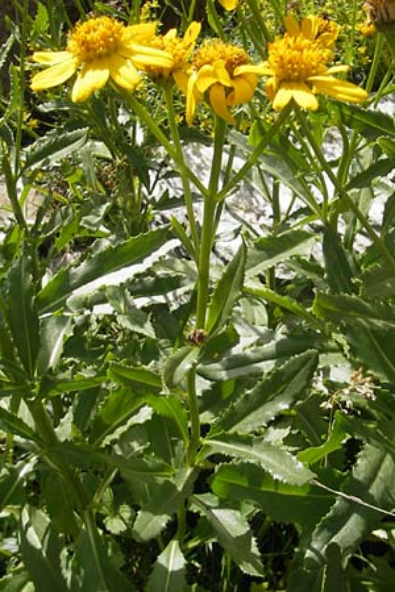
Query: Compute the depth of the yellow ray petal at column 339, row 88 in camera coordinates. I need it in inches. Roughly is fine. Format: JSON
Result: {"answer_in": 13}
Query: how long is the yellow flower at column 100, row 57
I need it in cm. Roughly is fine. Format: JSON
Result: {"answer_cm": 4}
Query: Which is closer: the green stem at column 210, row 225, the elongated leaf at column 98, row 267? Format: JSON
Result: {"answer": "green stem"}
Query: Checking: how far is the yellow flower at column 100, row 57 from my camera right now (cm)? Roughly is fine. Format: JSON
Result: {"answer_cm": 36}
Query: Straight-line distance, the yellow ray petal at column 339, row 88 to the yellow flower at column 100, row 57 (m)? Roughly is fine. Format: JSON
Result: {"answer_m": 0.07}
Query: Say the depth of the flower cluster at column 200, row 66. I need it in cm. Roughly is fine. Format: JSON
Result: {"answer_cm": 35}
